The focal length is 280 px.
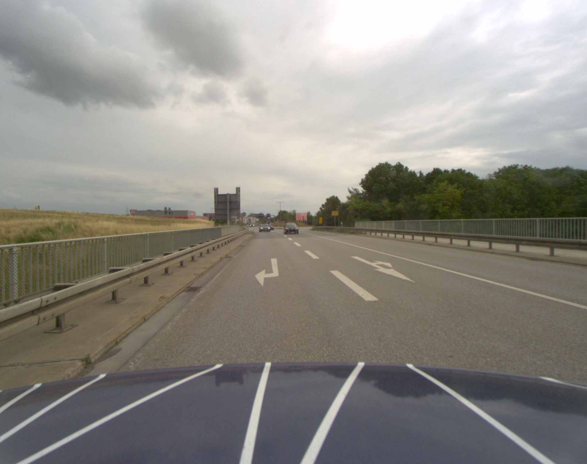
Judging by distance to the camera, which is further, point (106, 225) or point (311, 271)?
point (106, 225)

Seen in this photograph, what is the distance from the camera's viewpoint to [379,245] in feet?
53.5

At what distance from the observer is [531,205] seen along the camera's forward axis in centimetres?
4664

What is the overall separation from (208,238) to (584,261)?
16.0 metres

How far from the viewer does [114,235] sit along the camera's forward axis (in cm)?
3277

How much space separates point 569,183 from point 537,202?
418cm

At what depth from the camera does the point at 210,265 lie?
1009cm

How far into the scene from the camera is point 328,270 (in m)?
8.96

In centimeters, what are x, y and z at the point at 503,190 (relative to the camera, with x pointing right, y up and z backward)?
(2875, 575, -4091)

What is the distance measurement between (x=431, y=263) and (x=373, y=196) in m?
43.2

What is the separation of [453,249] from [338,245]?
575 centimetres

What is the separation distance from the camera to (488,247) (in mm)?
14098

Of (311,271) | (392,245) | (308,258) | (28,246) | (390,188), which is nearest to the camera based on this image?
(311,271)

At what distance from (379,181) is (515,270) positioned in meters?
45.9

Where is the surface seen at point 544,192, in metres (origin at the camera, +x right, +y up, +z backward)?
(34.93, 5.56, -42.16)

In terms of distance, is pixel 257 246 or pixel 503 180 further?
pixel 503 180

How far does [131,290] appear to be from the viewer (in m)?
4.82

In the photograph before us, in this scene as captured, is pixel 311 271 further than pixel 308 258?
No

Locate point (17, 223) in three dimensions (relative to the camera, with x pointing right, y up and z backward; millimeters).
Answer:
(-40069, 1163, -36282)

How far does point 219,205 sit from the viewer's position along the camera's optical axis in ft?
124

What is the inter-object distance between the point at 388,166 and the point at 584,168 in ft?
97.4

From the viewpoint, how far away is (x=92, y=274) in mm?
5492

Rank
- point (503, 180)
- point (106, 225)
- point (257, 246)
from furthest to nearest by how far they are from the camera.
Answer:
point (503, 180), point (106, 225), point (257, 246)
